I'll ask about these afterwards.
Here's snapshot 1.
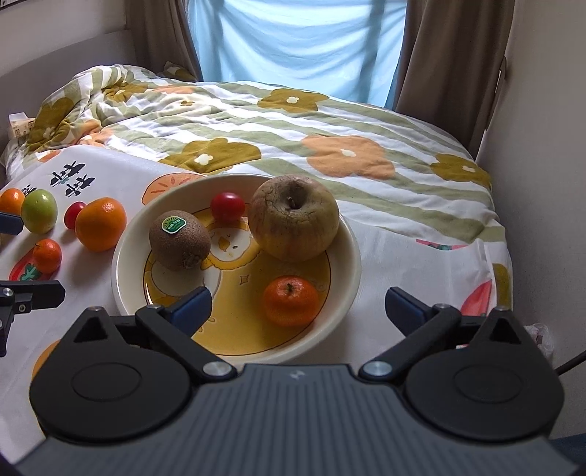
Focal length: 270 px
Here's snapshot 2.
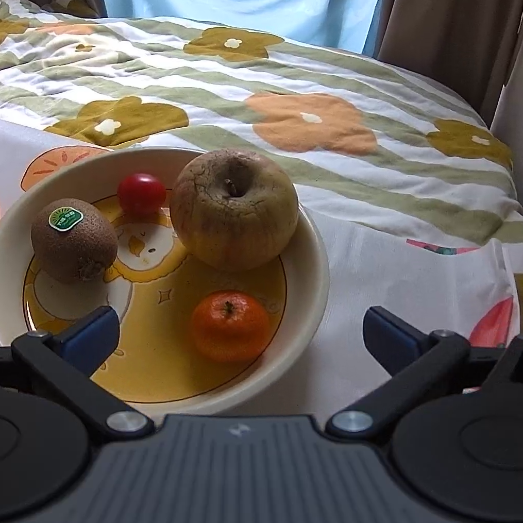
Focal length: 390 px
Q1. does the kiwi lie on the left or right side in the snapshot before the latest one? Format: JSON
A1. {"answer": "left"}

